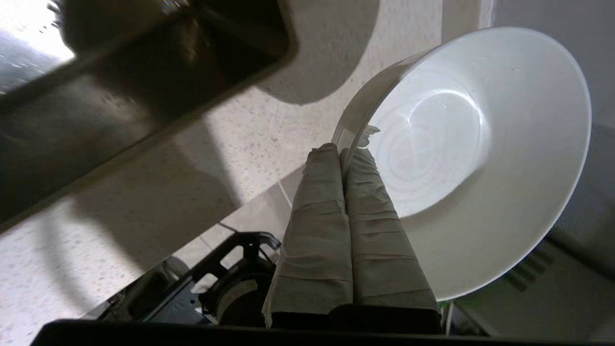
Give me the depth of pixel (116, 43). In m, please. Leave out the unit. 0.347
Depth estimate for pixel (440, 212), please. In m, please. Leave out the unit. 0.197
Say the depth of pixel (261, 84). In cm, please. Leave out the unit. 25.2
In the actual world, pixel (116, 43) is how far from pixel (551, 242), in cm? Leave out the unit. 100.7
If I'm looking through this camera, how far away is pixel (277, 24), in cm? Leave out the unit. 24.9
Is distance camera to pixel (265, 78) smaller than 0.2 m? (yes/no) no
